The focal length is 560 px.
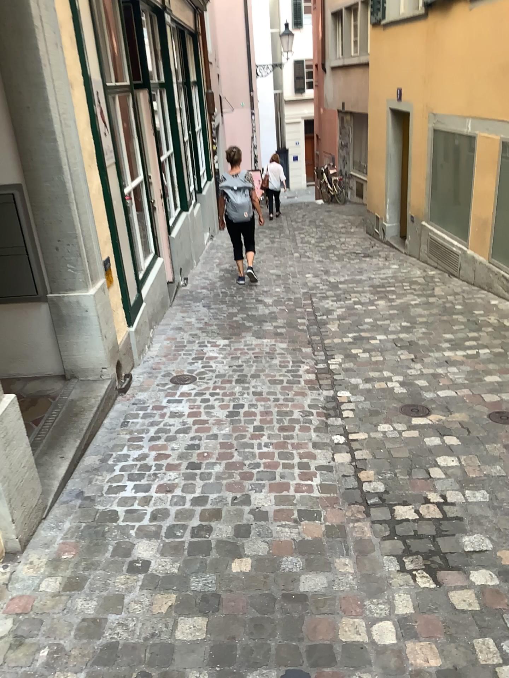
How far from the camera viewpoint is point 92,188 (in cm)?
343

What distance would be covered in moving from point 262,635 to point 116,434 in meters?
1.68

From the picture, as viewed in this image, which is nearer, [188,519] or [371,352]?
[188,519]

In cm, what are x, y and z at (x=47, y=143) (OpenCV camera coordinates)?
(-111, -102, 304)

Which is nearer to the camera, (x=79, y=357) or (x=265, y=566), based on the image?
(x=265, y=566)

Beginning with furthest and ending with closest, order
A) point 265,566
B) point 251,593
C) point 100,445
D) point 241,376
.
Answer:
1. point 241,376
2. point 100,445
3. point 265,566
4. point 251,593

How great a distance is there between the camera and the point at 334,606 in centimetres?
196

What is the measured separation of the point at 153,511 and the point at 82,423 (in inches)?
35.4

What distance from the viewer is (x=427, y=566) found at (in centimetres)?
213

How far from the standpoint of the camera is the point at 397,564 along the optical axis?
2.15 m

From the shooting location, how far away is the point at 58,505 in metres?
2.55

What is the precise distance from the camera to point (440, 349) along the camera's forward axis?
447cm

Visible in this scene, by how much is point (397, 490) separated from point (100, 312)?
6.55 ft

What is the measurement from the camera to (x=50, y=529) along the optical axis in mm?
2385

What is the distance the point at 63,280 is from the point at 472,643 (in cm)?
273

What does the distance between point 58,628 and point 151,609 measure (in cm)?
31

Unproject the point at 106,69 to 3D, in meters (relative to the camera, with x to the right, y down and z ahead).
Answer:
(-0.94, -1.67, 3.58)

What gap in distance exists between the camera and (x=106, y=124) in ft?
11.7

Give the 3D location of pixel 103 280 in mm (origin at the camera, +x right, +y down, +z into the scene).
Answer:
(-937, -318, 3516)

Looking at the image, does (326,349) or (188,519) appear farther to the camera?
(326,349)

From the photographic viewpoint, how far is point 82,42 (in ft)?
11.0

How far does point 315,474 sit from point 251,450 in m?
0.41

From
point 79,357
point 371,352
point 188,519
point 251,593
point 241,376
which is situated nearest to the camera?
point 251,593
